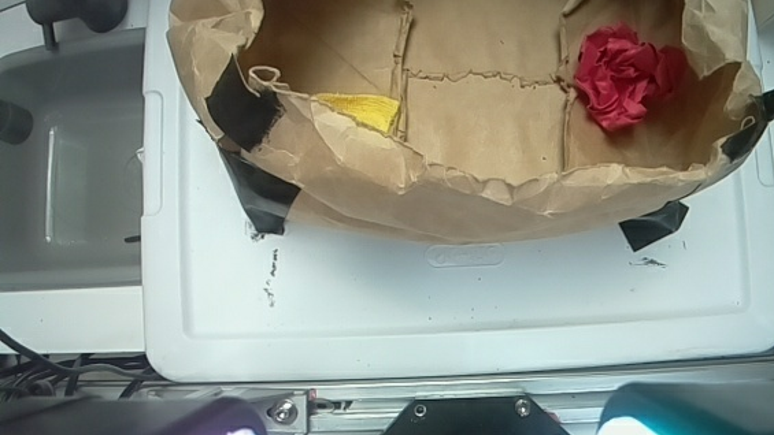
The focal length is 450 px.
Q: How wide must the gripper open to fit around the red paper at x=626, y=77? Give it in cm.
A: 5.6
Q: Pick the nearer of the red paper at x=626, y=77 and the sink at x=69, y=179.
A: red paper
